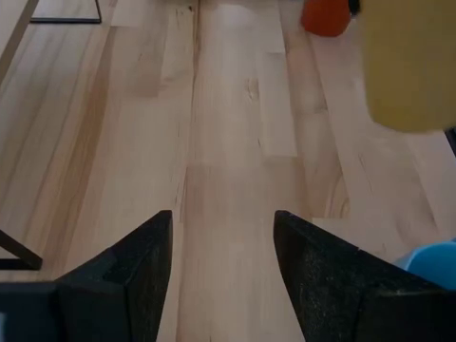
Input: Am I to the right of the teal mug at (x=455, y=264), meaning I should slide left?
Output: no
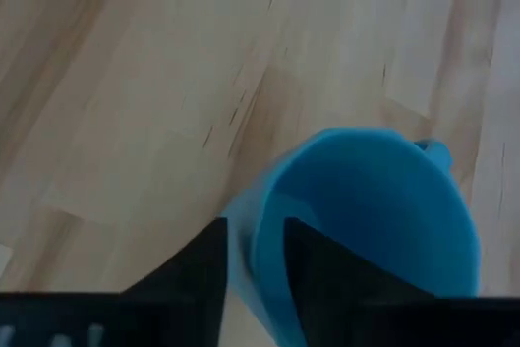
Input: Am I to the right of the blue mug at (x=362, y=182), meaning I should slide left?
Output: no
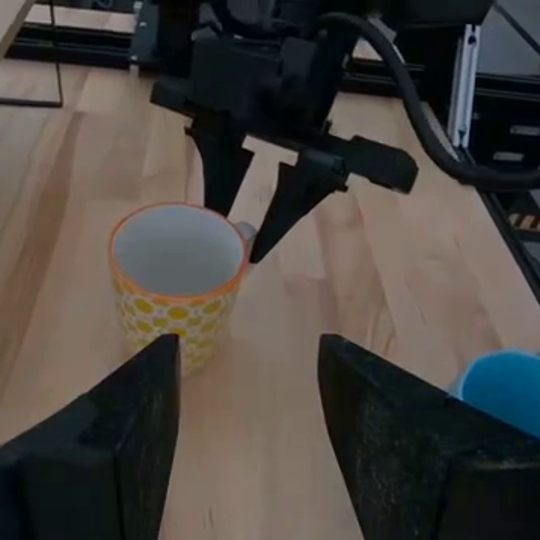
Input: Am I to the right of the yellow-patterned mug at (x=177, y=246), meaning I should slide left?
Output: yes
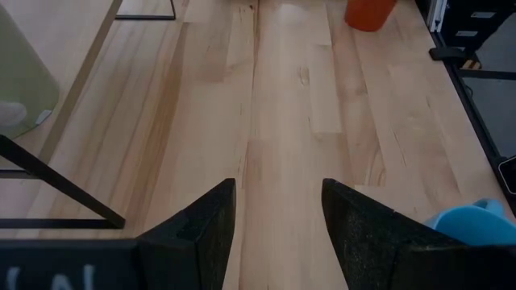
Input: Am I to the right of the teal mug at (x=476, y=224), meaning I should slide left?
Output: no
